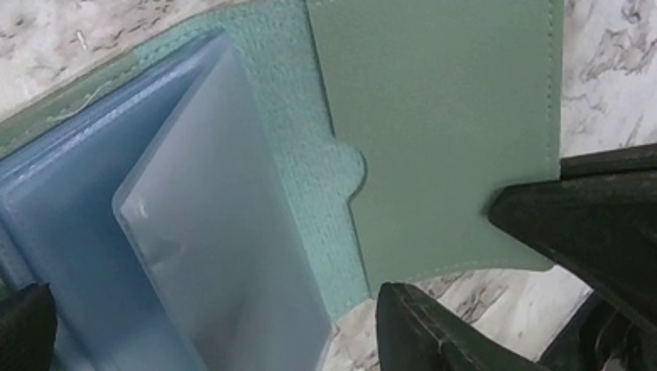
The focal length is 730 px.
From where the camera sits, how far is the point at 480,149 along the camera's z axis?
19.7 cm

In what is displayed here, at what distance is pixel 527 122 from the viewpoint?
0.192 meters

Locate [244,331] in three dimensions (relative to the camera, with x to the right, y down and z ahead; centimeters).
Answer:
(-2.0, 3.4, 16.7)

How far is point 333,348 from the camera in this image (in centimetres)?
23.3

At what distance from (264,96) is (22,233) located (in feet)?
0.223

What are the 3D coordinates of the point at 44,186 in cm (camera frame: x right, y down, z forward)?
(-5.5, 0.0, 13.8)

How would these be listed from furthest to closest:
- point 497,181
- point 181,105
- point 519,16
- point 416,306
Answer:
point 497,181, point 519,16, point 181,105, point 416,306

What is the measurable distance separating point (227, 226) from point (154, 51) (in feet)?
0.141

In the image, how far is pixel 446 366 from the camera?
0.336 feet

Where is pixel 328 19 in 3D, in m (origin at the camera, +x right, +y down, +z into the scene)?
(0.000, -0.039, 0.172)

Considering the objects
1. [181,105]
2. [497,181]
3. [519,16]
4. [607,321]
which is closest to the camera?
[181,105]

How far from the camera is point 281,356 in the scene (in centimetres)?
18.4

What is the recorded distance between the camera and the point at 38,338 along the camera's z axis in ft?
0.426

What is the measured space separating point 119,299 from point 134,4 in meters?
0.065

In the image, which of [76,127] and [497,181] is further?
[497,181]

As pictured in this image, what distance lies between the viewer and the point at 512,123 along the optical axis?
0.193m

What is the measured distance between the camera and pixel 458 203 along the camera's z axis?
0.209 metres

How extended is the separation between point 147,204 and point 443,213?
100 millimetres

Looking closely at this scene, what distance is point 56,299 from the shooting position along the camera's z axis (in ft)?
0.470

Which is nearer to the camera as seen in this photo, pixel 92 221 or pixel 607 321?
pixel 92 221

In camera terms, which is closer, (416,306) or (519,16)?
(416,306)

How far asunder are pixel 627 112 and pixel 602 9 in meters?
0.062

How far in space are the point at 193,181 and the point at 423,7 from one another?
0.220 ft
